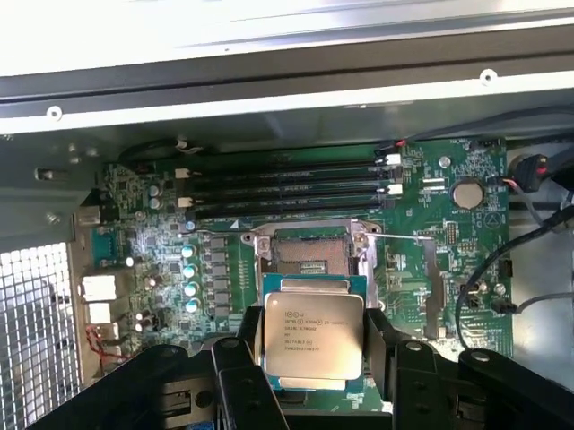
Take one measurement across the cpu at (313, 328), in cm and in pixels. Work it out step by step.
Physical span ≈ 4.4 cm
Endpoints: (312, 389), (314, 276)
Span in pixels = √((314 − 312)² + (389 − 276)²) = 113 px
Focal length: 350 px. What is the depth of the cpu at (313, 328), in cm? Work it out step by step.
Distance = focal length × physical span ÷ span in pixels = 350 × 4.4 ÷ 113 = 13.6 cm
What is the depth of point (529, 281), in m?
0.270
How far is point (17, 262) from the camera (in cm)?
19.9
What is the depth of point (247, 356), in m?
0.098
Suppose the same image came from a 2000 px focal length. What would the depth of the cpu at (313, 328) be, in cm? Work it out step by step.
Distance = focal length × physical span ÷ span in pixels = 2000 × 4.4 ÷ 113 = 77.9 cm
